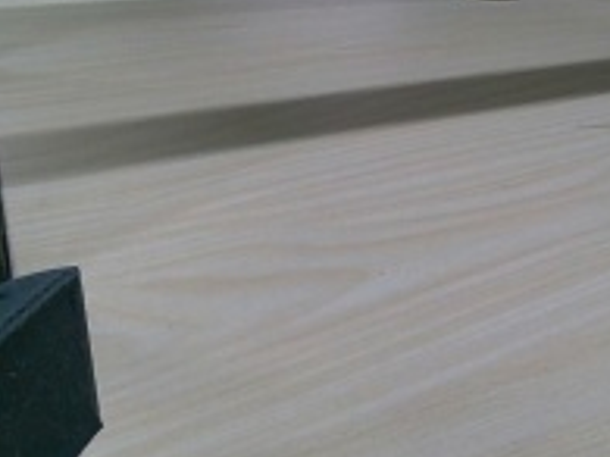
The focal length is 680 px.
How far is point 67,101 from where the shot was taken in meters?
0.319

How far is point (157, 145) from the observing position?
28.5cm

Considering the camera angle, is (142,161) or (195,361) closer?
(195,361)

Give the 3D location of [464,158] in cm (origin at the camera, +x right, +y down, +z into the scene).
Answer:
(6.7, -2.9, 28.1)

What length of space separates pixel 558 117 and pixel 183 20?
0.758 feet

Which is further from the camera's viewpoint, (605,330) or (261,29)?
(261,29)

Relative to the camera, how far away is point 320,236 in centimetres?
23.1

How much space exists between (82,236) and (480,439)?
143 millimetres

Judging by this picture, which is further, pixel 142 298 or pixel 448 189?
pixel 448 189

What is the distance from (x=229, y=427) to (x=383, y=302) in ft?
0.207

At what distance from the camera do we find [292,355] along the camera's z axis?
0.184 meters

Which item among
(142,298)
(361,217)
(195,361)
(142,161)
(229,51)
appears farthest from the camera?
(229,51)

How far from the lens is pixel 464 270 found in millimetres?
216

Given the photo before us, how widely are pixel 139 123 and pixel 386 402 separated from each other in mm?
184

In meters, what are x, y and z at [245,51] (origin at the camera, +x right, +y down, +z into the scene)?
(-0.032, -0.097, 0.381)

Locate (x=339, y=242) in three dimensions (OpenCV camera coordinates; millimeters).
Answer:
(12, 5, 229)

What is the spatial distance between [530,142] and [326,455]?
0.193 metres

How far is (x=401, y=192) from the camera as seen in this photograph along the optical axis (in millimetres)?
257

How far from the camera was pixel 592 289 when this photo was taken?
8.21 inches

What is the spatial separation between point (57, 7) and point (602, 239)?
35.6 centimetres

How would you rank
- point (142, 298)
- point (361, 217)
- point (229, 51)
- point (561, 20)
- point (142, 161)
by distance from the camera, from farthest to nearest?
point (561, 20) → point (229, 51) → point (142, 161) → point (361, 217) → point (142, 298)

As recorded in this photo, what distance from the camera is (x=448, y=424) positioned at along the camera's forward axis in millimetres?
164

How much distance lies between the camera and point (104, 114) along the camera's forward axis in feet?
1.014
